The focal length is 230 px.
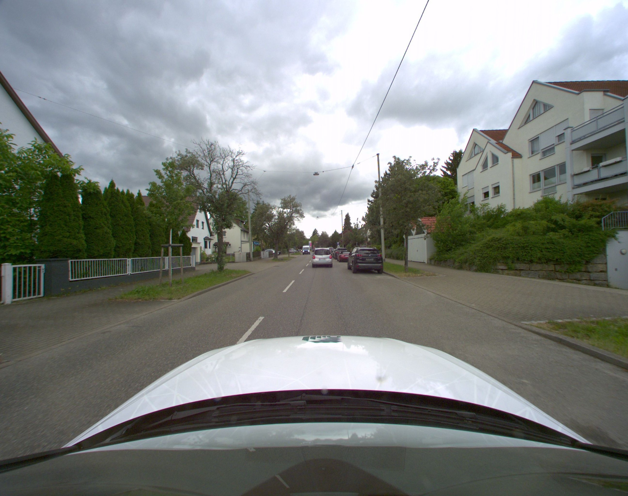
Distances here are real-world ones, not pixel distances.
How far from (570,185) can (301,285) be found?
17638 millimetres

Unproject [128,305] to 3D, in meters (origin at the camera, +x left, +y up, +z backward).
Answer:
(5.74, -1.76, -7.12)

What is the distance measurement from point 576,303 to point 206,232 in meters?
41.2

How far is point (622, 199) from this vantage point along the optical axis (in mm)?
13675

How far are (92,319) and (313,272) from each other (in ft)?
35.3

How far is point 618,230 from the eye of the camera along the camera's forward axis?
1142 centimetres

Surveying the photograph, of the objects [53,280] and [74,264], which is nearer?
[53,280]

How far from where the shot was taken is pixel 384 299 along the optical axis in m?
7.05

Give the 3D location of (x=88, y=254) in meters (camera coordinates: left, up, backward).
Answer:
(9.16, -0.32, -9.37)

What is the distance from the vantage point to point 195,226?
950cm

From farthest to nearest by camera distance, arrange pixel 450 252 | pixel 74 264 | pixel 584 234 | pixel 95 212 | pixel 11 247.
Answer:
pixel 450 252 → pixel 584 234 → pixel 95 212 → pixel 74 264 → pixel 11 247

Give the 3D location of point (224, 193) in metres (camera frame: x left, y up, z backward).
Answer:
(6.41, 3.59, -16.11)

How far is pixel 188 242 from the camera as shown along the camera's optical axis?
16.2 m

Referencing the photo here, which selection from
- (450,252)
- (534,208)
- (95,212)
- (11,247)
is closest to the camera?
(11,247)

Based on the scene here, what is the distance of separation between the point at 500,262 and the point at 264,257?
31.9m

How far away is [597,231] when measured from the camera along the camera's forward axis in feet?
37.7

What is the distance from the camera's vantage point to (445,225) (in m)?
16.8

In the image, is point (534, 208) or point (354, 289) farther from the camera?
point (534, 208)

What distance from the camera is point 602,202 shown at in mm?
11811

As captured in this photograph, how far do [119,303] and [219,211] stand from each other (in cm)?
840

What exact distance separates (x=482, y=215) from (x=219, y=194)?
19562 millimetres

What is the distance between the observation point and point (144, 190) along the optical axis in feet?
27.9

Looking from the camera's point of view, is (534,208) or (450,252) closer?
(534,208)
